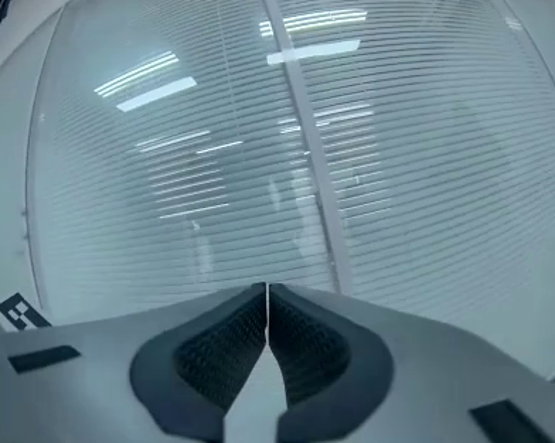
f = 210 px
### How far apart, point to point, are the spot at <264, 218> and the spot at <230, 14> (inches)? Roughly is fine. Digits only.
22

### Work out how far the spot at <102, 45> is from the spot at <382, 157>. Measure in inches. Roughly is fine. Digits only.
37

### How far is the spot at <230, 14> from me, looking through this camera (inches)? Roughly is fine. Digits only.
16

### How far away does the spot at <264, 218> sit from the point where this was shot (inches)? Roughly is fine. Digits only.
17

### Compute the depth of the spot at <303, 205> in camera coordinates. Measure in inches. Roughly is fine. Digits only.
17

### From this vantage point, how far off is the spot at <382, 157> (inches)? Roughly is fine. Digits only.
16

